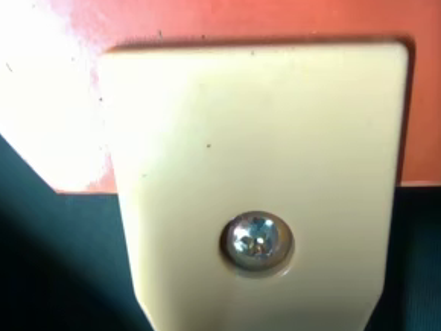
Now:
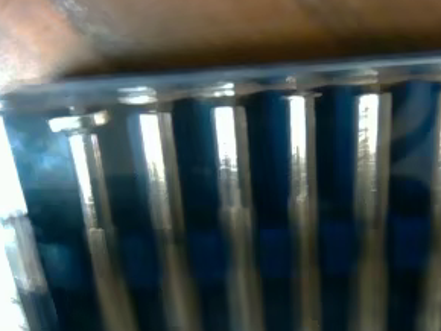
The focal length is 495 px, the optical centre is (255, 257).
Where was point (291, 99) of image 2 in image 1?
out of view
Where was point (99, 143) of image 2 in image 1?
out of view
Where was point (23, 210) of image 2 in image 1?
out of view
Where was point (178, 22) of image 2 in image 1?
out of view
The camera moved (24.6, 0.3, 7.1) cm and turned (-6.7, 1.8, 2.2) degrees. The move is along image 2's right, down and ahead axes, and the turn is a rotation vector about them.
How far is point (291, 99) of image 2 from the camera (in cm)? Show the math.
Same point in image 1: out of view, so can't triangulate
Estimated depth ~ 6.5 cm
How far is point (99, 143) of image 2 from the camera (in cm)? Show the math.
Same point in image 1: out of view, so can't triangulate
Estimated depth ~ 6.6 cm
